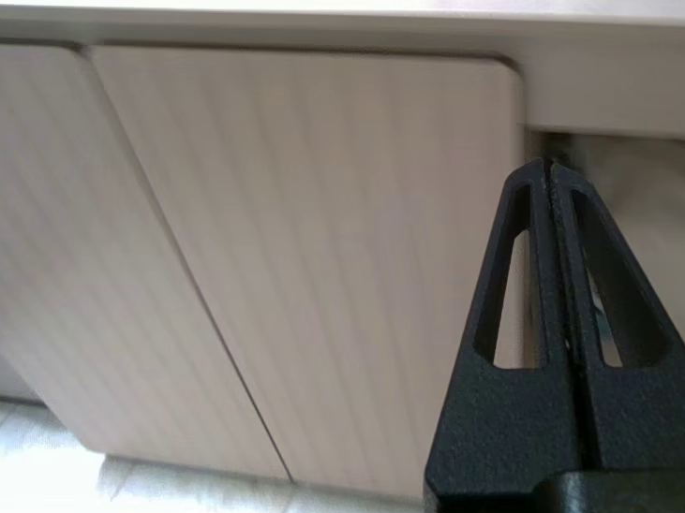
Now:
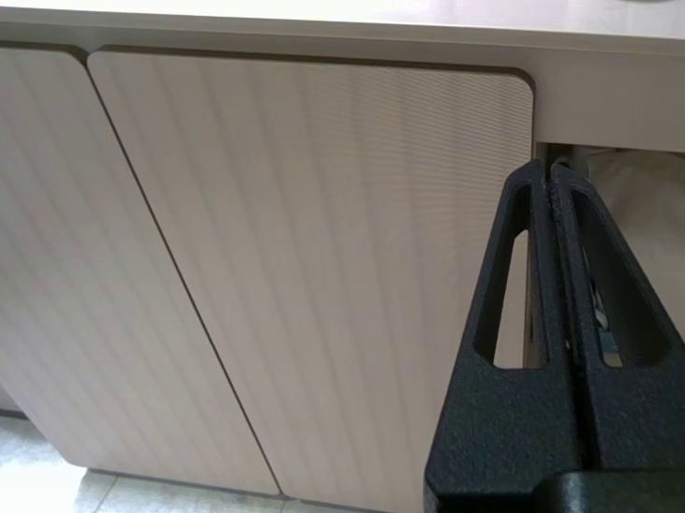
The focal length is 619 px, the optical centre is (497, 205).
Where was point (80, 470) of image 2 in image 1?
[98, 456]
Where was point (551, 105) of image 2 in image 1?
[539, 90]
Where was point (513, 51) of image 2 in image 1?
[498, 36]
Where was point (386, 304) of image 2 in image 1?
[385, 292]
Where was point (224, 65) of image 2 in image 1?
[218, 58]
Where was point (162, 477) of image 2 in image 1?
[176, 464]
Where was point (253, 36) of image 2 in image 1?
[245, 28]
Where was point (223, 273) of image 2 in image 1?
[226, 263]
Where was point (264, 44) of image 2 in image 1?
[256, 36]
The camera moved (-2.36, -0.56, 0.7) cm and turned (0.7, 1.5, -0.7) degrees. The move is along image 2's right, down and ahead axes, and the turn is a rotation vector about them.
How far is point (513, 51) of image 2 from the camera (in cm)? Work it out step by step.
In image 1: (498, 36)
Lens distortion: small
With the camera's turn undone = (498, 36) rotated by (-0.7, -1.5, 0.7) degrees = (484, 44)
Shift in x = 484 - 513 = -29 px
Pixels from centre = 484 - 497 = -13 px
Depth = (focal length · move right - pixels from centre · move ahead) / shift = (619 · (-2.36) - (-13) · 0.7) / (-29) = (-1460.84 - (-9.1)) / (-29) = -1451.74 / (-29) = 50.1 cm
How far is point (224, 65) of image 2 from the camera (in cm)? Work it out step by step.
In image 1: (218, 58)
Lens distortion: small
With the camera's turn undone = (218, 58) rotated by (-0.7, -1.5, 0.7) degrees = (201, 61)
Shift in x = 201 - 224 = -23 px
Pixels from centre = 201 - 497 = -296 px
Depth = (focal length · move right - pixels from centre · move ahead) / shift = (619 · (-2.36) - (-296) · 0.7) / (-23) = (-1460.84 - (-207.2)) / (-23) = -1253.64 / (-23) = 54.5 cm
